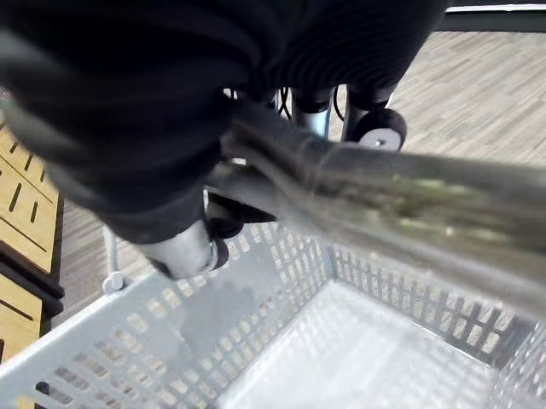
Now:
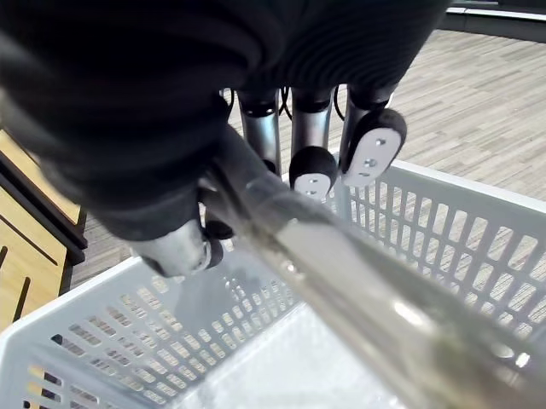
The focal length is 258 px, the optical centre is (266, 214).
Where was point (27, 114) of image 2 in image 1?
on the gripper
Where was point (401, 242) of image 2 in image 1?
hidden
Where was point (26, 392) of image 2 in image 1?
out of view
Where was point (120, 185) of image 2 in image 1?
on the gripper
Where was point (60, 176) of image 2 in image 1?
on the gripper
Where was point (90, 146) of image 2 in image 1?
on the gripper
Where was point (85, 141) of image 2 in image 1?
on the gripper
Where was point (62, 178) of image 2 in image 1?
on the gripper
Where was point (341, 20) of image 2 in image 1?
on the gripper
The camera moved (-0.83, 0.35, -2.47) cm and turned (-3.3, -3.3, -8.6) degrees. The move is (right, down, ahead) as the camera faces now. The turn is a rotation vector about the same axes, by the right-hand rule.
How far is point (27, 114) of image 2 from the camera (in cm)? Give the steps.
Match in image 1: it moves with the camera, so can't triangulate
Estimated depth ~ 4.9 cm
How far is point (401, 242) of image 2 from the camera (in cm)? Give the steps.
Match in image 1: hidden, so can't triangulate
Estimated depth ~ 25.0 cm
